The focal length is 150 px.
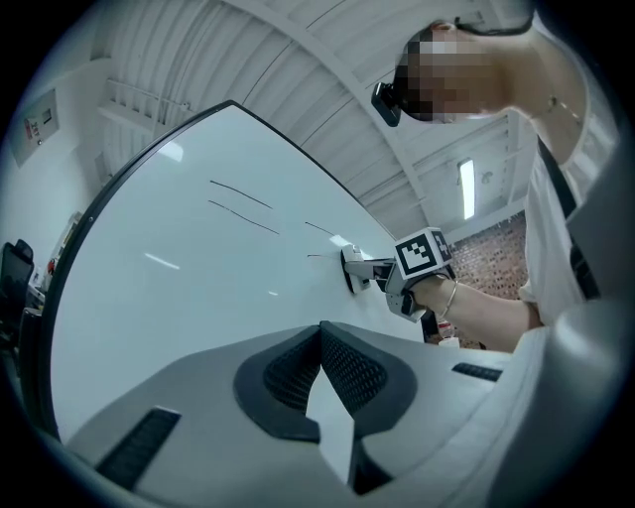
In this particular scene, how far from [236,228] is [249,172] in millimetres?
117

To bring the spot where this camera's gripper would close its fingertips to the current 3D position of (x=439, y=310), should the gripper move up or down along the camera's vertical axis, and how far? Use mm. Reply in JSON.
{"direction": "down", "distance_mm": 37}

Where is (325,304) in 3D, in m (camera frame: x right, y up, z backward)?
(0.016, -0.090, -0.260)

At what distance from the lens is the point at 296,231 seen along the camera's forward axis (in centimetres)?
26.6

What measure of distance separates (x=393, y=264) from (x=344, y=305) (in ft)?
0.416

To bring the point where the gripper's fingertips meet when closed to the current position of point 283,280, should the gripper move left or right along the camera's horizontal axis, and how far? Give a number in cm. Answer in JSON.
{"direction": "left", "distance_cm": 5.7}

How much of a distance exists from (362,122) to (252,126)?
112.8 cm

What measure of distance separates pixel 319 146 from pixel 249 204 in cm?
126.0

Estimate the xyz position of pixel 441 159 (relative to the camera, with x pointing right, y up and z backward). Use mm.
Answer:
(1233, 943, -1080)

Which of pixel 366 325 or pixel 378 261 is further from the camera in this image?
pixel 366 325

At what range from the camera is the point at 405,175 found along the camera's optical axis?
4.287 feet

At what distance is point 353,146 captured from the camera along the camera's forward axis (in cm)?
111.4

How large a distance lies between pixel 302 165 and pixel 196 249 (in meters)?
0.320

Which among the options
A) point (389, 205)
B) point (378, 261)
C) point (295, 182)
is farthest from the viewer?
point (389, 205)

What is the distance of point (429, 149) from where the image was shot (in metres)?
1.029

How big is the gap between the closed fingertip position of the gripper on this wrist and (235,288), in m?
0.119

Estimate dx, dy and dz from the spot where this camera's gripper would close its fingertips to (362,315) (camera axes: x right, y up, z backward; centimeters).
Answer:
(9.9, -8.9, -21.7)

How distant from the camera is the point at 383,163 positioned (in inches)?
48.35

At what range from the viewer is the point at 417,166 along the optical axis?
1199 millimetres

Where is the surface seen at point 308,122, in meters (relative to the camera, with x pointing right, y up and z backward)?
(-0.068, 1.039, -0.955)

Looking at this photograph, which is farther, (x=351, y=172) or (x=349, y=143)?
(x=351, y=172)

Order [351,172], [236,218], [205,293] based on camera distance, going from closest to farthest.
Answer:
[205,293]
[236,218]
[351,172]

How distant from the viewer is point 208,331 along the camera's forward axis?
4.96 inches

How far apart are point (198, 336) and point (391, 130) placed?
157.7 cm

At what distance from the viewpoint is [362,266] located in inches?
11.13

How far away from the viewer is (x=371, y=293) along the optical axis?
38.9 cm
